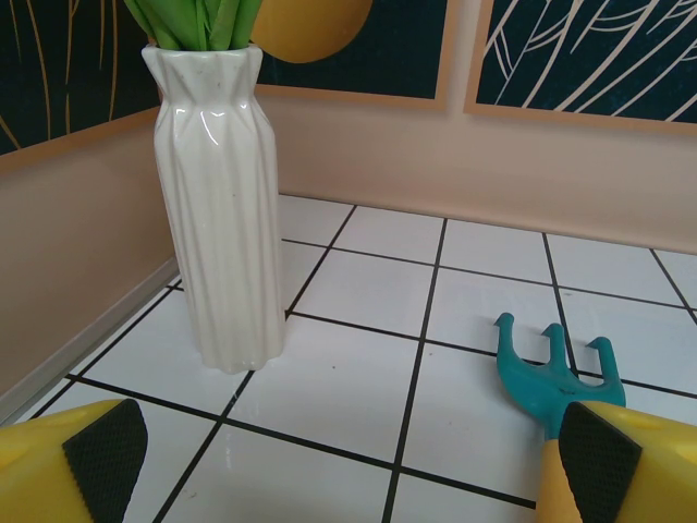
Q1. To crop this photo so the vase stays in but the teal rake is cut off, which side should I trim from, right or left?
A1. Right

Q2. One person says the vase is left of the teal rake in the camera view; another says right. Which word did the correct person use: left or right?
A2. Left

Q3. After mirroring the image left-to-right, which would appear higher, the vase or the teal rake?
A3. The vase

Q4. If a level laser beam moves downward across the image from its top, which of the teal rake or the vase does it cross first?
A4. The vase

